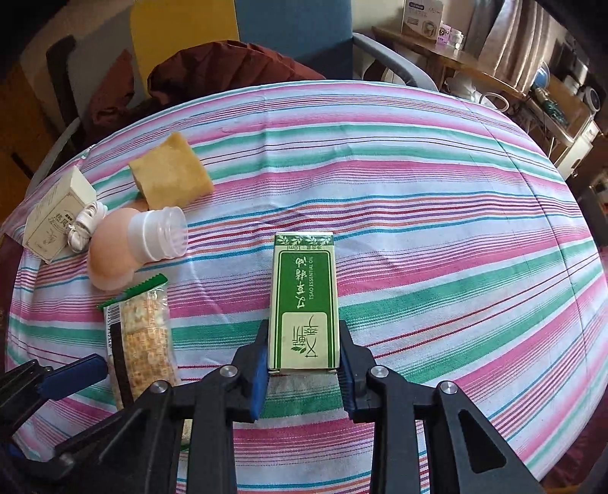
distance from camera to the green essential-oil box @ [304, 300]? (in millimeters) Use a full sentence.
The z-distance from the camera to the green essential-oil box @ [304, 300] is 102 mm.
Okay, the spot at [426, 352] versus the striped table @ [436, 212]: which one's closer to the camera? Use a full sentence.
Out of the spot at [426, 352] and the striped table @ [436, 212], closest to the camera is the spot at [426, 352].
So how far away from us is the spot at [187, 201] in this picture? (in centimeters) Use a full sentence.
The depth of the spot at [187, 201] is 16.1 cm.
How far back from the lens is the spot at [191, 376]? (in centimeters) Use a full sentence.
From the lens, the spot at [191, 376] is about 11.4 cm away.
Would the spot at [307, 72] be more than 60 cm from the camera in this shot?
No
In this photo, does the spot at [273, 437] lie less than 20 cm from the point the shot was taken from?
Yes
